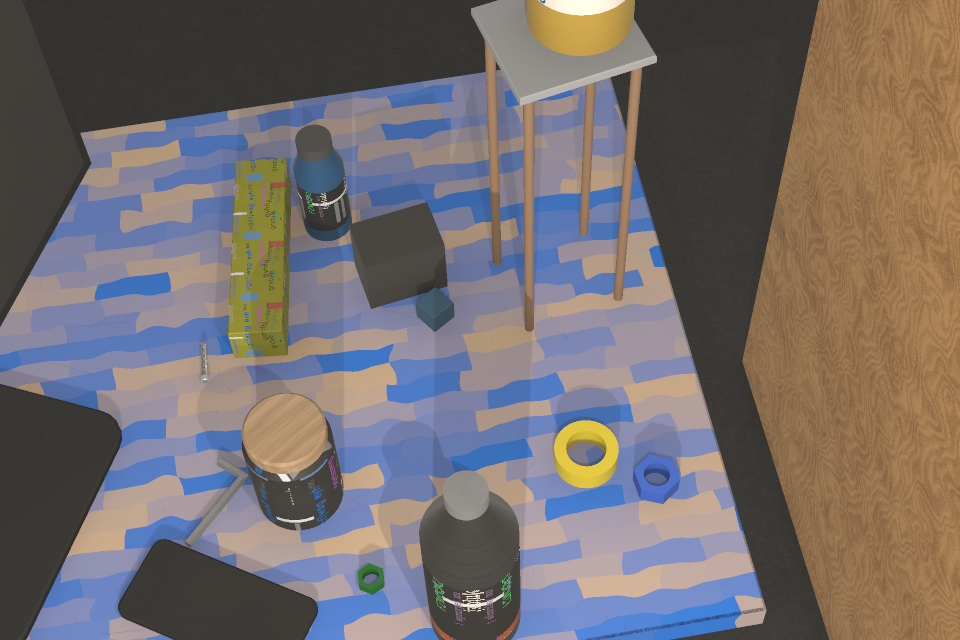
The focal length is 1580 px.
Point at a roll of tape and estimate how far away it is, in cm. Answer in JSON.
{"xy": [586, 472], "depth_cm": 124.2}
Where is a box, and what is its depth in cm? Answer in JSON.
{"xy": [260, 259], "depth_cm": 133.9}
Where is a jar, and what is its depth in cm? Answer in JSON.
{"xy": [292, 461], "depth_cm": 115.3}
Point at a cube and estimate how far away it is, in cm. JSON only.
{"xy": [435, 309], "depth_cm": 132.5}
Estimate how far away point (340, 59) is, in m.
2.376
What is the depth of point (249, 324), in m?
1.303
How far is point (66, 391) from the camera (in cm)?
131.8
